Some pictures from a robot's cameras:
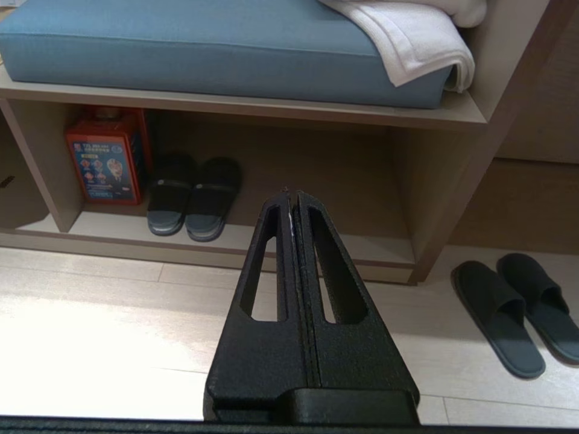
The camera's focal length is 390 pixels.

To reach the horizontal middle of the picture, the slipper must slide left.
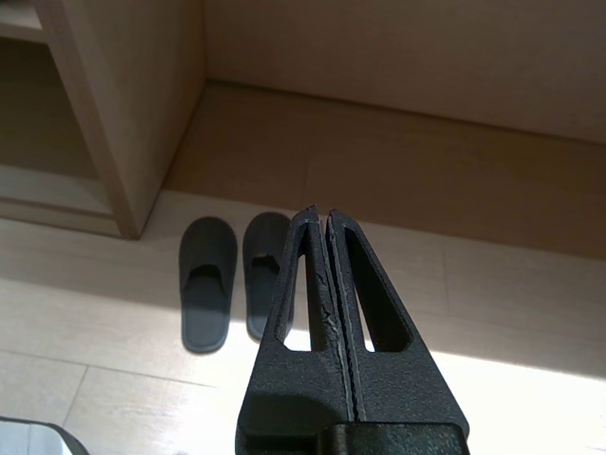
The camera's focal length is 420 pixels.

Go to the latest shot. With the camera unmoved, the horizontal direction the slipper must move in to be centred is right.
